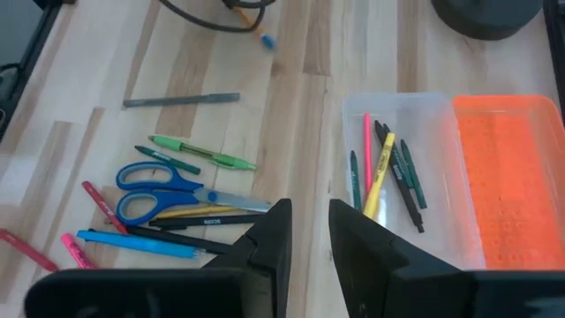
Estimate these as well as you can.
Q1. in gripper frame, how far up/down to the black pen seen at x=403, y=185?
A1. 3.6 inches down.

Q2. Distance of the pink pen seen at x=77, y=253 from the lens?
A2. Around 12.3 inches.

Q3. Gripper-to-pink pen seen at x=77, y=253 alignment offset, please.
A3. 9.3 inches to the left, then 5.8 inches down.

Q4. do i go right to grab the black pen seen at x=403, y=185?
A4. Yes.

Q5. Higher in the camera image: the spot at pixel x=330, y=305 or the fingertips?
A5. The fingertips.

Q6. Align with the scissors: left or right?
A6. Left.

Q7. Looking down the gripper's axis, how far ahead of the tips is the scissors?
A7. Around 8.1 inches.

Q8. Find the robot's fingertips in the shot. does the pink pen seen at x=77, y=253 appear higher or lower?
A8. Lower.

